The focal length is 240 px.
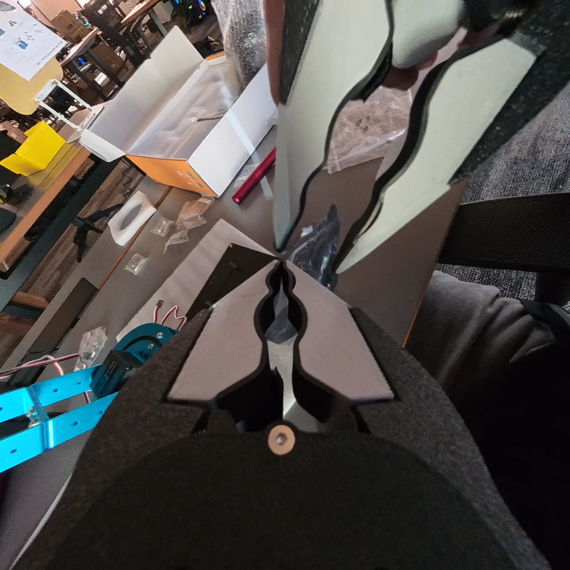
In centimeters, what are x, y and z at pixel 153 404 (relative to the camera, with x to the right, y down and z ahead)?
(-3.4, 3.1, 6.2)

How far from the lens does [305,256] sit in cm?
15.5

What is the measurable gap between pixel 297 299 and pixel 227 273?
0.900 ft

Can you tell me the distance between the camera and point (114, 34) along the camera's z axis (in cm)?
242.0

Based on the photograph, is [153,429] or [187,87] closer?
[153,429]

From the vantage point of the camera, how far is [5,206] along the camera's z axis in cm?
113.5

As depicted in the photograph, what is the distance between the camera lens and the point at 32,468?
14.90 inches

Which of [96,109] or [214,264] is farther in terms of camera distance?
[96,109]

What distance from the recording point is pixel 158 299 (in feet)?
1.362

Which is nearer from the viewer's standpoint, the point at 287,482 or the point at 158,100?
the point at 287,482

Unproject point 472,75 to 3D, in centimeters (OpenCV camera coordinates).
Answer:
(6.2, -6.9, 7.9)

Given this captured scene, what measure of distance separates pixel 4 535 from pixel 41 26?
1.586m

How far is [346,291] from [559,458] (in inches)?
8.22

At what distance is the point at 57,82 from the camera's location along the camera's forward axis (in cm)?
107.2

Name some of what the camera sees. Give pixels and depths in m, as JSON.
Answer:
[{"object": "red tube", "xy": [256, 179], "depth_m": 0.429}, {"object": "black plate", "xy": [234, 274], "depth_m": 0.353}, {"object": "table", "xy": [385, 277], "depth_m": 0.268}, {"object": "white foam block", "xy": [131, 215], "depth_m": 0.607}, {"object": "box", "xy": [191, 123], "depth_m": 0.513}]

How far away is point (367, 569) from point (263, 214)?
0.397 meters

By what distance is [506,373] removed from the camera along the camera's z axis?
246 millimetres

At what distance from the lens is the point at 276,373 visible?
268mm
